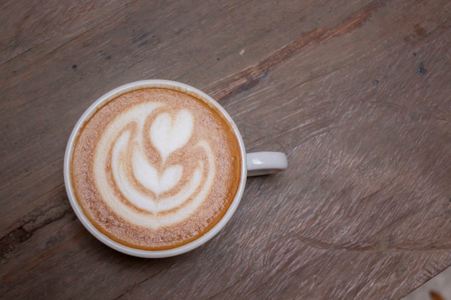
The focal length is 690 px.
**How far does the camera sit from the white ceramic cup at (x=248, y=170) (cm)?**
Roughly 38.0 centimeters.

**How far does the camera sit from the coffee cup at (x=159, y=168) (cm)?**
Roughly 36.5 centimeters.

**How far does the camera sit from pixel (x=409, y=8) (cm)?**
Roughly 42.7 centimeters.

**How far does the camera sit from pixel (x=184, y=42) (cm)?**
Roughly 41.7 centimeters.

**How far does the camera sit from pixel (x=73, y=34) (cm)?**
Roughly 41.4 centimeters.

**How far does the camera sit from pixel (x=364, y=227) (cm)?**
Roughly 41.2 centimeters.

